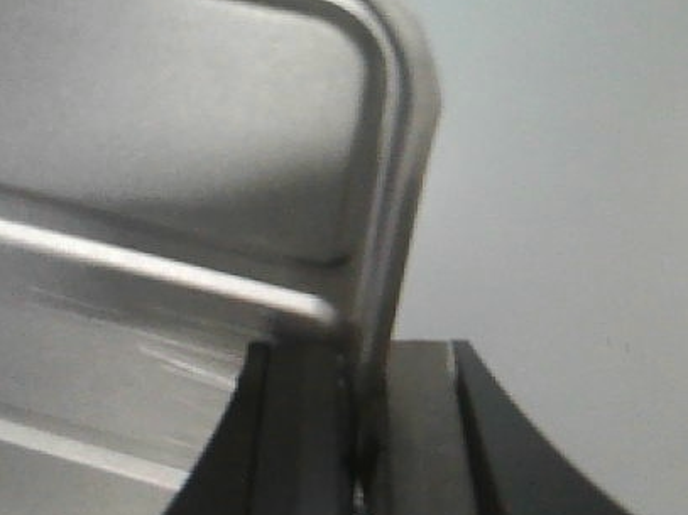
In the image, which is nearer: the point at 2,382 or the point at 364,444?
the point at 364,444

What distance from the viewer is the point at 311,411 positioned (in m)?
0.100

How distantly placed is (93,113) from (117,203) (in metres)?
0.014

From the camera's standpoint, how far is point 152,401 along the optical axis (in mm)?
135

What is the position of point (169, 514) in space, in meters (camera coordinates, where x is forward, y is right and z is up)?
(0.082, -0.016, -0.024)

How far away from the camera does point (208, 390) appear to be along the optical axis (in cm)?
12.9

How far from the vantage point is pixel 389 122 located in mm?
107

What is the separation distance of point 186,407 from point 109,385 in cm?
1.3

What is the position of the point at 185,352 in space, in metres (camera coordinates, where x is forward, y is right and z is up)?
(0.127, -0.024, -0.014)

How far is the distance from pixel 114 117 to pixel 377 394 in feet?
0.176

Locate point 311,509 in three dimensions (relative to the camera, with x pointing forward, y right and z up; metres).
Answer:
(0.084, -0.003, -0.024)

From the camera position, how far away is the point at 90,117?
4.71 inches

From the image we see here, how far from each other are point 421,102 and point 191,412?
62 millimetres

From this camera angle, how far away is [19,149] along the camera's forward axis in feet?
0.407

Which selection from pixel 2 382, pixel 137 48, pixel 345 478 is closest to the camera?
pixel 345 478

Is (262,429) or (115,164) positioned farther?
(115,164)

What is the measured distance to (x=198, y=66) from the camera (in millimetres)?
115

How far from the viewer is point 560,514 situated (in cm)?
7.8

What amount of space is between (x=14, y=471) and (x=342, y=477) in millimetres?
83

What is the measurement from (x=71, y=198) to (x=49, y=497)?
5.6 cm

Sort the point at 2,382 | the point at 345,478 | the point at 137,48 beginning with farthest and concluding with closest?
the point at 2,382 > the point at 137,48 > the point at 345,478

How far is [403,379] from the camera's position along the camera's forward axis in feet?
0.356

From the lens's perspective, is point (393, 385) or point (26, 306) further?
point (26, 306)
